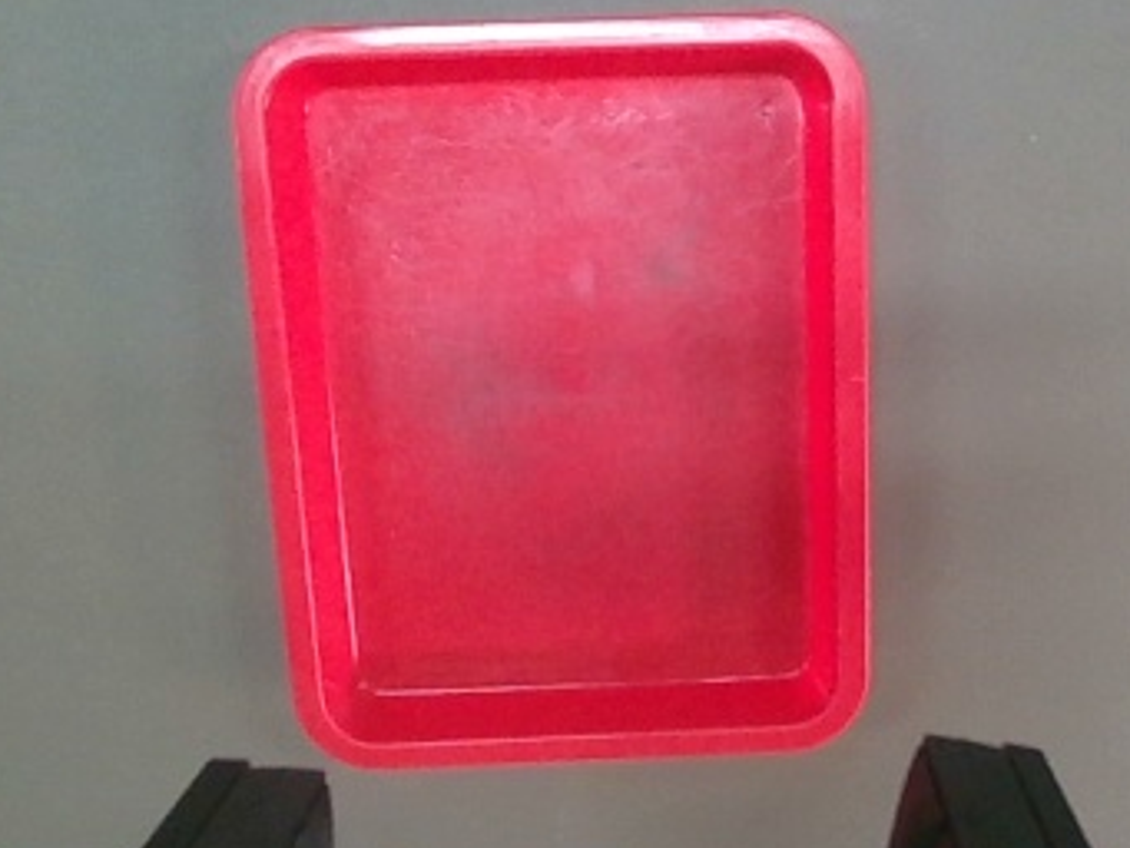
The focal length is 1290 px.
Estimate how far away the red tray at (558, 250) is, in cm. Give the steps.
Real size ≈ 32.9 cm
Opposite edges: (547, 25), (571, 757)
Size in the image = sqrt((571 - 547)^2 + (757 - 25)^2) = 732 px
Distance from the camera = focal length * real size / size in the image = 1290 * 32.9 / 732 = 58.0 cm
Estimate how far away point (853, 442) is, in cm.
56.8
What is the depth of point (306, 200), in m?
0.56
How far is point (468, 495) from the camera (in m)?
0.59
